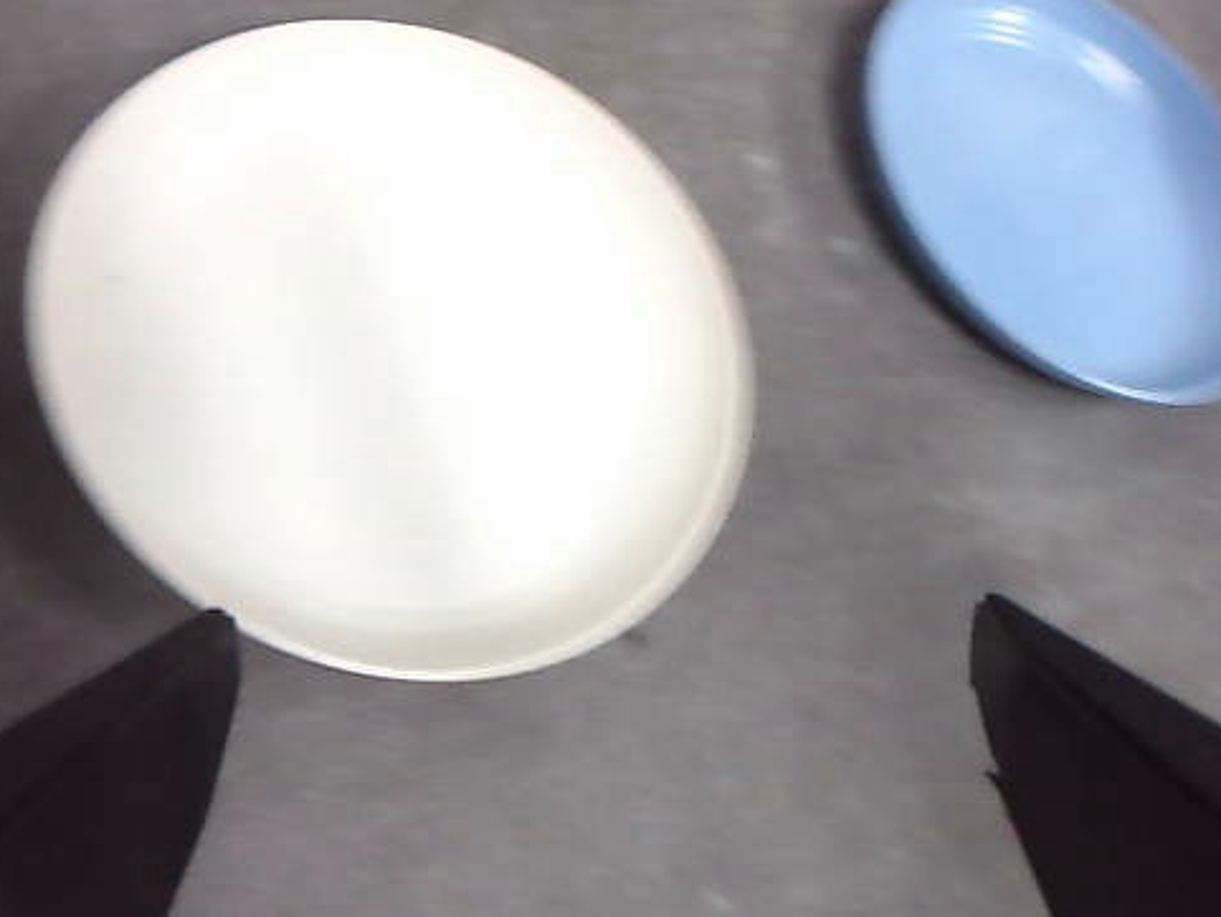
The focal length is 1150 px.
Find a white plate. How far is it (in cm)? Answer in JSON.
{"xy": [388, 348], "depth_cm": 34.9}
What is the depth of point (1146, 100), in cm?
52.7
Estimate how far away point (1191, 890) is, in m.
0.083
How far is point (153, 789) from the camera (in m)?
0.104
